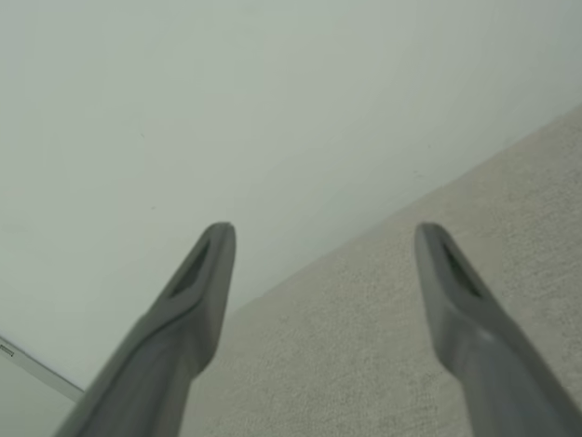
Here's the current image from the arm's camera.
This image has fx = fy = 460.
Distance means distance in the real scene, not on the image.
line length the spot at pixel x=531, y=55 to the spot at pixel x=538, y=419 = 58 cm
Euclidean the spot at pixel x=21, y=36–the spot at pixel x=451, y=216 = 66 cm
camera depth of the spot at pixel x=21, y=36 = 67 cm
sensor-to-spot at pixel x=531, y=55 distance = 53 cm
measured depth of the spot at pixel x=273, y=81 = 62 cm
the spot at pixel x=451, y=216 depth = 39 cm
depth of the spot at pixel x=25, y=75 = 70 cm
the spot at pixel x=198, y=264 camera range = 9 cm
